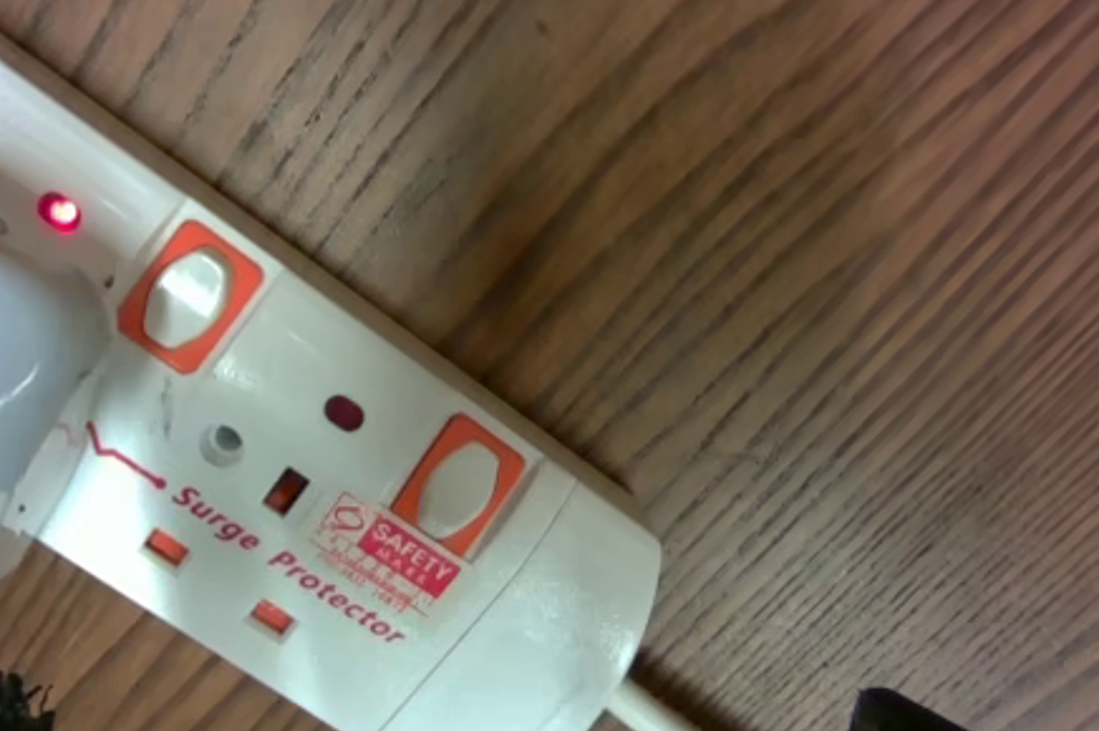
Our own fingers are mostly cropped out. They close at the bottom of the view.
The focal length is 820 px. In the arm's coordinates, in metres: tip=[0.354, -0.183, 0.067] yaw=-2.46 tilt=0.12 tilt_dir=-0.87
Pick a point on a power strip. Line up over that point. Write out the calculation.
Power strip: at (333, 510)
Going straight down, the gripper lands at: (453, 547)
Error right in the image: about -0.021 m
Error up in the image: about 0.006 m
Image right, in the arm's axes = (cos(yaw), sin(yaw)) = (cos(-2.46), sin(-2.46)) = (-0.777, -0.630)
Image up, in the arm's axes = (-sin(yaw), cos(yaw)) = (0.630, -0.777)
Move = error right * image right + error up * image up = -0.021 * (-0.777, -0.630) + 0.006 * (0.630, -0.777) = (0.020, 0.009) m
New position = tip + move = (0.354, -0.183) + (0.020, 0.009) = (0.374, -0.174) m
Length of the move = sqrt(0.020^2 + 0.009^2) = 0.022 m
Already lined up (within 0.02 m)? 0.022 >= 0.02, so no
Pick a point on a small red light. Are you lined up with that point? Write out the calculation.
Small red light: at (59, 207)
Going straight down, the gripper lands at: (453, 547)
Error right in the image: about -0.062 m
Error up in the image: about 0.055 m
Image right, in the arm's axes = (cos(yaw), sin(yaw)) = (cos(-2.46), sin(-2.46)) = (-0.777, -0.630)
Image up, in the arm's axes = (-sin(yaw), cos(yaw)) = (0.630, -0.777)
Move = error right * image right + error up * image up = -0.062 * (-0.777, -0.630) + 0.055 * (0.630, -0.777) = (0.083, -0.004) m
New position = tip + move = (0.354, -0.183) + (0.083, -0.004) = (0.437, -0.187) m
Length of the move = sqrt(0.083^2 + (-0.004)^2) = 0.083 m
Lined up (within 0.02 m)? 0.083 >= 0.02, so no
